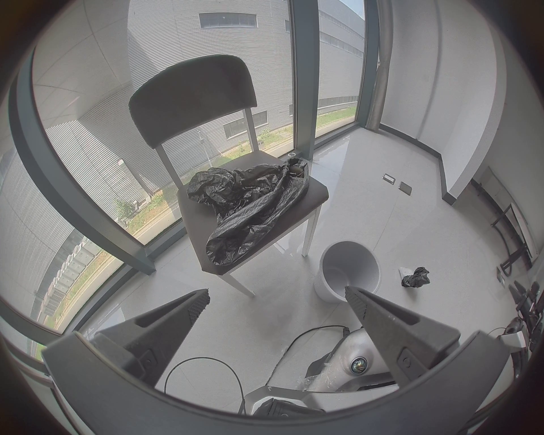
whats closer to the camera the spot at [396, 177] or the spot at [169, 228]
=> the spot at [169, 228]
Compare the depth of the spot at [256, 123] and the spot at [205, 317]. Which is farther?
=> the spot at [256, 123]
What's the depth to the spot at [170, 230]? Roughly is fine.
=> 82 cm
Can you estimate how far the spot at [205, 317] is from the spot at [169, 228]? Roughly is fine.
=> 59 cm
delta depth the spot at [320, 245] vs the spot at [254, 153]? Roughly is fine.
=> 22 cm
